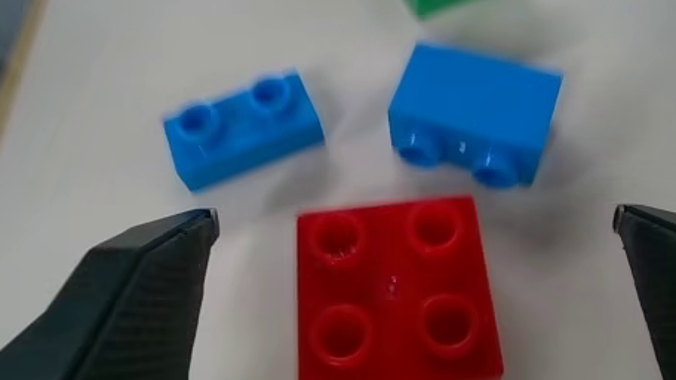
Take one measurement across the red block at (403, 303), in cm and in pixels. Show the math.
True size ≈ 3.1 cm
Endpoints: (296, 314), (491, 295)
Size in pixels = √((491 − 296)² + (314 − 295)²) = 196 px
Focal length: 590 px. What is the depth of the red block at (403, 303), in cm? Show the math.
Depth = focal length × true size ÷ size in pixels = 590 × 3.1 ÷ 196 = 9.3 cm
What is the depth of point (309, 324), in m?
0.09
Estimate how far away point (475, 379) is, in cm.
8.9
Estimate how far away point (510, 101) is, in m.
0.12
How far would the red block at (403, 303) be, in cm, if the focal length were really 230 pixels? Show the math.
Depth = focal length × true size ÷ size in pixels = 230 × 3.1 ÷ 196 = 3.6 cm
